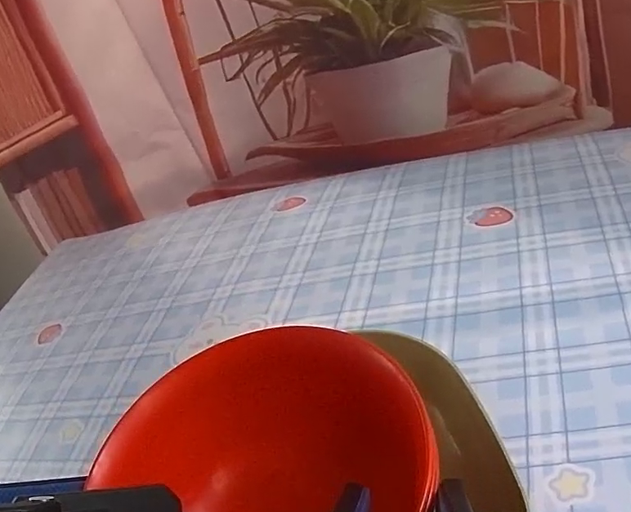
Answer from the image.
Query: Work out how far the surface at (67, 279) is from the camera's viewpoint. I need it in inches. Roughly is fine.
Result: 22 in
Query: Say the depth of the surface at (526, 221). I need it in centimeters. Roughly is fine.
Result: 37 cm
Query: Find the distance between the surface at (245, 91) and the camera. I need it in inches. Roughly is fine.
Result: 25 in
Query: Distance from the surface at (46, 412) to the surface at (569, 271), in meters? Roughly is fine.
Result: 0.34 m
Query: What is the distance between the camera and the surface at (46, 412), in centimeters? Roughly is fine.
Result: 38 cm
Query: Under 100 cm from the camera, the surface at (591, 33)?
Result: Yes
